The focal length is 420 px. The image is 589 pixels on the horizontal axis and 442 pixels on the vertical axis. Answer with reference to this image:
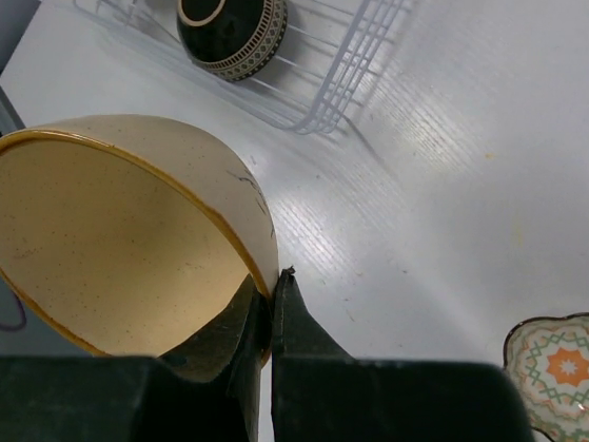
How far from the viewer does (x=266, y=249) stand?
5.06 inches

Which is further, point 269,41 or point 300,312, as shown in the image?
point 269,41

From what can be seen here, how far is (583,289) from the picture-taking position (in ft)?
1.05

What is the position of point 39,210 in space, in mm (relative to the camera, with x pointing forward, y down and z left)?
(150, -4, 94)

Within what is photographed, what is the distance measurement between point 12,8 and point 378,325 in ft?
2.29

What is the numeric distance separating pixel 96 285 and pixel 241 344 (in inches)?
4.50

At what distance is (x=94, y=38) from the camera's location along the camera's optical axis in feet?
1.81

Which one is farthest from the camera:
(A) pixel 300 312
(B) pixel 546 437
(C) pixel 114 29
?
(C) pixel 114 29

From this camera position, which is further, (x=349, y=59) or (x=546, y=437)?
(x=349, y=59)

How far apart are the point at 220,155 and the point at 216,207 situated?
0.03m

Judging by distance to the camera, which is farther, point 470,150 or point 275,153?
point 275,153

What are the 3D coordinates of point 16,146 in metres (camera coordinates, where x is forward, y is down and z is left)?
(0.121, -0.022, 0.083)

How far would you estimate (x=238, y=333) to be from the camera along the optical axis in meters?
0.09

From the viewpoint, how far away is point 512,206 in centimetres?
34.1

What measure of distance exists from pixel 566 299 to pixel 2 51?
2.719 feet

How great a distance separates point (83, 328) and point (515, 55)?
0.37 metres

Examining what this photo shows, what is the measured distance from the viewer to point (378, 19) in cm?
39.1

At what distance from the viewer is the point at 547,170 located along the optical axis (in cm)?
33.2

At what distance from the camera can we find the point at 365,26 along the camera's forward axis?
0.39 meters

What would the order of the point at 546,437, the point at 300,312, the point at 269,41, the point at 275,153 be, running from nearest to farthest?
1. the point at 300,312
2. the point at 546,437
3. the point at 269,41
4. the point at 275,153

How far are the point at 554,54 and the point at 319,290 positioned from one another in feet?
0.92

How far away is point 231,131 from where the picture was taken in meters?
0.46

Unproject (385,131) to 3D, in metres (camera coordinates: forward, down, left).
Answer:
(0.386, -0.082, -0.083)
